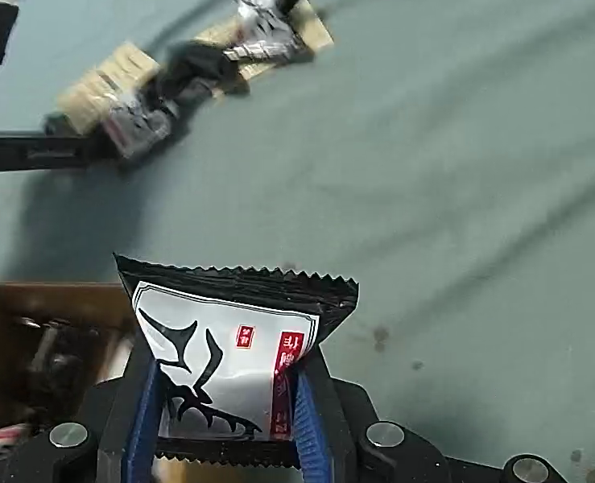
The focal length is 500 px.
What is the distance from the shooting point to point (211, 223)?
0.286 meters

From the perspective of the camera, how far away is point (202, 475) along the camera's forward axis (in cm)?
17.4

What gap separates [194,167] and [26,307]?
0.135 meters

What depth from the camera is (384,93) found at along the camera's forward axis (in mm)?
285

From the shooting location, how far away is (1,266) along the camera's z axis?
1.077ft

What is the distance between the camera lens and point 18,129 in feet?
1.309

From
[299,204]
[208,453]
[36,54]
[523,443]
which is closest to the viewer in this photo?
[208,453]

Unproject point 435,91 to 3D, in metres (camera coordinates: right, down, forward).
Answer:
(0.083, -0.086, 0.273)

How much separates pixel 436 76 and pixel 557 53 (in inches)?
3.14

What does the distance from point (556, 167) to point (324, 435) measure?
210mm

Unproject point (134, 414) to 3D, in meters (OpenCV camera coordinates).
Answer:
(-0.028, 0.031, 0.080)

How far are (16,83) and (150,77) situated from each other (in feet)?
0.755

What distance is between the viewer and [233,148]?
0.304 m

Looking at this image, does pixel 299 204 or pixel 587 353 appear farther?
pixel 299 204

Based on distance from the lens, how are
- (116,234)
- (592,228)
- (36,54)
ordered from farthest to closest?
(36,54)
(116,234)
(592,228)

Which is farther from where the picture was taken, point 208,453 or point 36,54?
point 36,54

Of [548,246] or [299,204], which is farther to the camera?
[299,204]

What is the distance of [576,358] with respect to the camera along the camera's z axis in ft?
0.631

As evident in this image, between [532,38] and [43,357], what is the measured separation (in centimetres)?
34.6

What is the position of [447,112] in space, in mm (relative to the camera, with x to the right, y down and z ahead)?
(86, -71, 265)

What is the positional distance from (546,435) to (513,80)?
0.189m

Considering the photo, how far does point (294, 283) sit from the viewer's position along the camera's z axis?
11.4cm

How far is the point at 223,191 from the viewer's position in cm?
29.3
